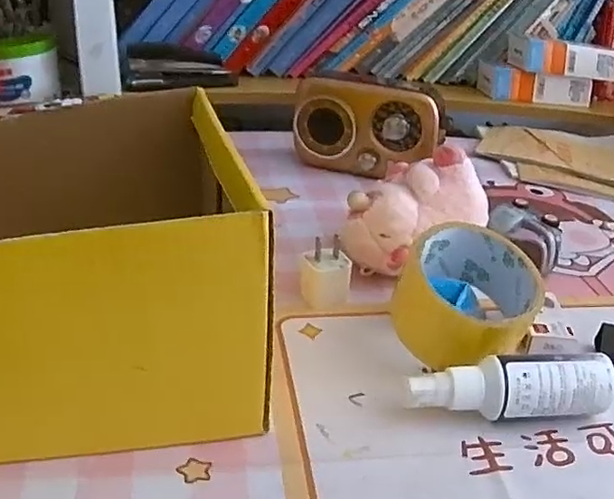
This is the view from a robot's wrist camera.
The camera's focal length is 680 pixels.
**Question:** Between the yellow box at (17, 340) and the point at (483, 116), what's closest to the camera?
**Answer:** the yellow box at (17, 340)

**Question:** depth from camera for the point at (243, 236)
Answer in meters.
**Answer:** 0.267 m

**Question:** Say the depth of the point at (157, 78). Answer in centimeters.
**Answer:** 75.5 cm

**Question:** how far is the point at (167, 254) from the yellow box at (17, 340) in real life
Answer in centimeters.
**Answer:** 7.3 cm

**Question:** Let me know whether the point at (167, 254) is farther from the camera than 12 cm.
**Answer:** yes

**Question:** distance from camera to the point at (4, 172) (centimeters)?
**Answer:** 42.8 cm

